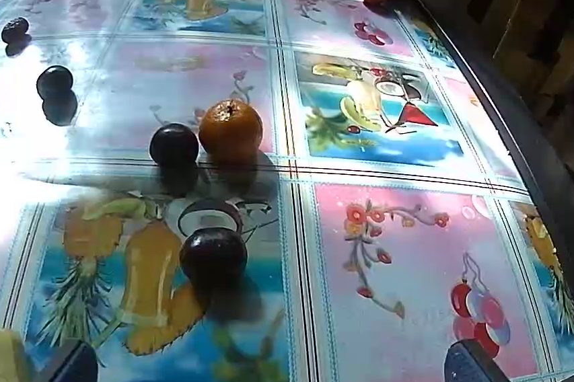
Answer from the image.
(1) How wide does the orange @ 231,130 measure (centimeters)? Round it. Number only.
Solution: 4
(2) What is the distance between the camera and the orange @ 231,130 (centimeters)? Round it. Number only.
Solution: 23
